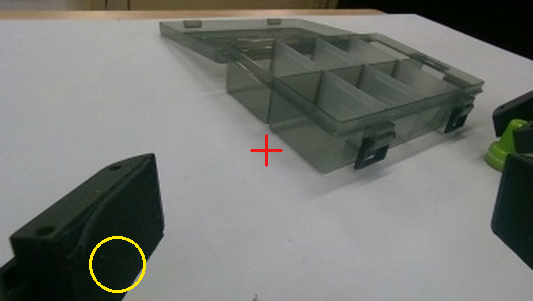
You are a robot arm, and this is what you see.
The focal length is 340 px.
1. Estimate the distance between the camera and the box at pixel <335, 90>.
9.8 inches
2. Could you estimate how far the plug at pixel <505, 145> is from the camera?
9.8 inches
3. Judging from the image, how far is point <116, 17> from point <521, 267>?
20.1 inches
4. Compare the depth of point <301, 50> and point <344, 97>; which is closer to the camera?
Point <344, 97>
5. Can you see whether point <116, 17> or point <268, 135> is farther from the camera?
Point <116, 17>
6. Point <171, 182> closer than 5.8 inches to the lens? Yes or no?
No
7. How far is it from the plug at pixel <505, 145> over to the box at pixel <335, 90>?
5.6 inches
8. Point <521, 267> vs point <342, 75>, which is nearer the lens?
Point <521, 267>
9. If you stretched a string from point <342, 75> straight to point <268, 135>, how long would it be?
3.2 inches
